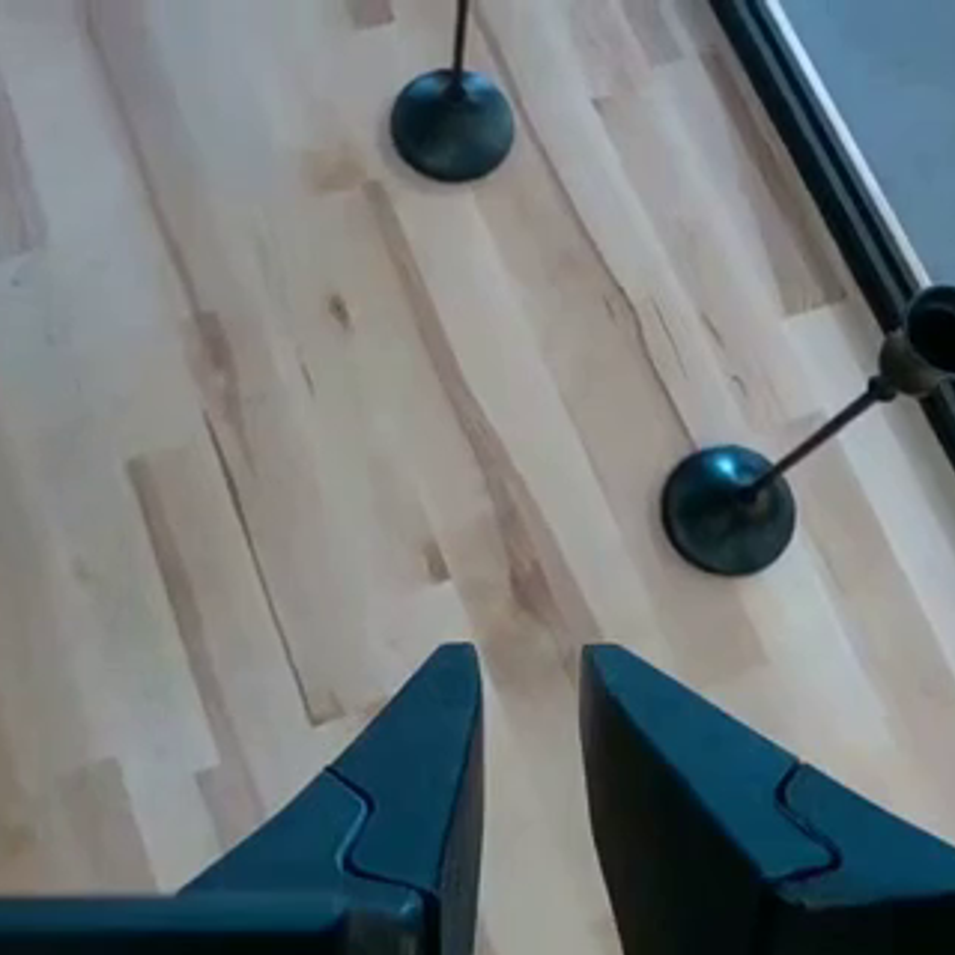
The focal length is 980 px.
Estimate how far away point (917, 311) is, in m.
0.307
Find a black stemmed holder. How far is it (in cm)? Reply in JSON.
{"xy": [452, 117], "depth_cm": 52.7}
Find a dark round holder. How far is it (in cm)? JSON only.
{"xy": [723, 520], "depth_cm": 48.2}
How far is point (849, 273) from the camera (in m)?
0.541
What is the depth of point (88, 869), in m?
0.432
